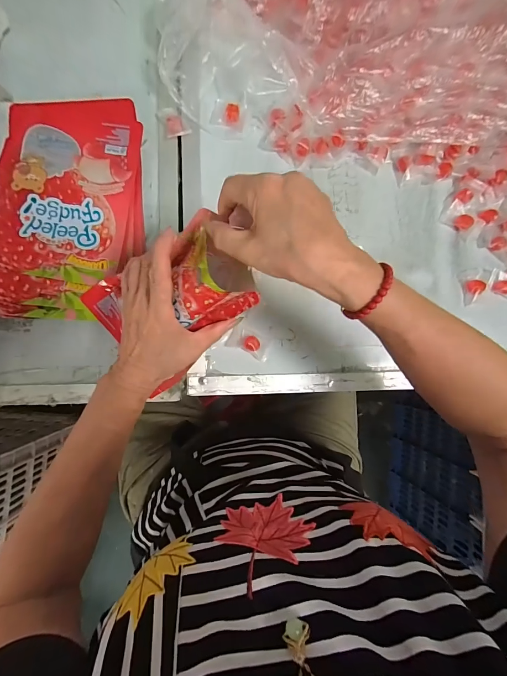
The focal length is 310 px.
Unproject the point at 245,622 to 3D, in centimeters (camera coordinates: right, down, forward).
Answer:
(-0.5, 17.2, 18.6)

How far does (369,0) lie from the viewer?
393mm

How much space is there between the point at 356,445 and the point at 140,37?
69.7 centimetres

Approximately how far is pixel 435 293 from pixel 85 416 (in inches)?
18.06

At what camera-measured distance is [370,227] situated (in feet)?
1.463

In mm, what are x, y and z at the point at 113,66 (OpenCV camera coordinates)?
(-194, -375, 438)

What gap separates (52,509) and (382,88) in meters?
0.582

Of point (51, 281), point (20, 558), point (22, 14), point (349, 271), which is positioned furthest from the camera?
point (22, 14)

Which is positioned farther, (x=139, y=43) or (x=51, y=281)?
(x=139, y=43)

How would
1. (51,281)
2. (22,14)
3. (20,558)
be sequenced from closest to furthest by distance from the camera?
(20,558) < (51,281) < (22,14)

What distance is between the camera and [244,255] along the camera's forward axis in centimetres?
23.1

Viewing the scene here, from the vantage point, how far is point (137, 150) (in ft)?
1.334

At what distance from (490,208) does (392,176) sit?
14.6cm

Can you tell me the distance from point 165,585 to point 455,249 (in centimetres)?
52.3

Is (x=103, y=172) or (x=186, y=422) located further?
(x=186, y=422)

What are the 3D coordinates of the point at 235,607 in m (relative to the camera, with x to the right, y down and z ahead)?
(-0.011, 0.169, 0.193)

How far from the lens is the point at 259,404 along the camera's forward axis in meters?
0.585

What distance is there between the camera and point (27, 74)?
42.0 cm

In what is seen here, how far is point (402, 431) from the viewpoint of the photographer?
1.118 meters

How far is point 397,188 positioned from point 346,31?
20.1 cm

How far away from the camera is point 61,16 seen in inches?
17.11

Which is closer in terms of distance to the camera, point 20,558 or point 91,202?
point 20,558

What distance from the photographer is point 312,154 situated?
43.1cm
